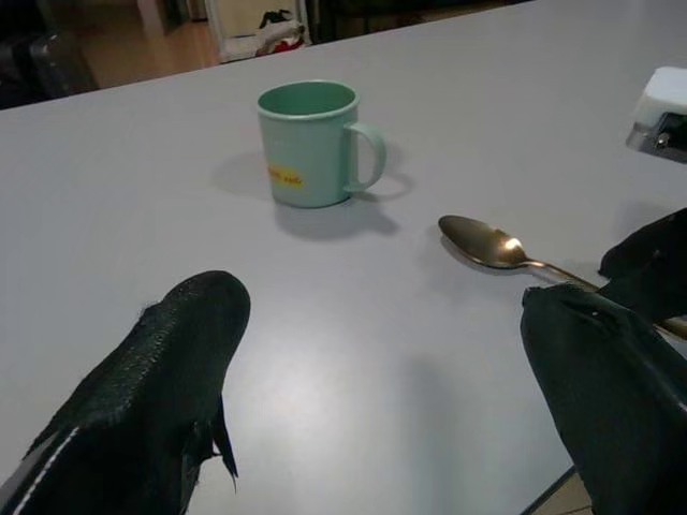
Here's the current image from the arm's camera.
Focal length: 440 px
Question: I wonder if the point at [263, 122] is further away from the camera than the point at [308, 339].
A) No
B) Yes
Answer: B

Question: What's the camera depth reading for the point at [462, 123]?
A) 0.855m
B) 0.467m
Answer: B

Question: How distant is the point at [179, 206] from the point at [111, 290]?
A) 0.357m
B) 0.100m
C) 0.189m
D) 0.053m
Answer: B

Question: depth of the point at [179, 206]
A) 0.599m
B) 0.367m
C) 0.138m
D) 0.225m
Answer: B

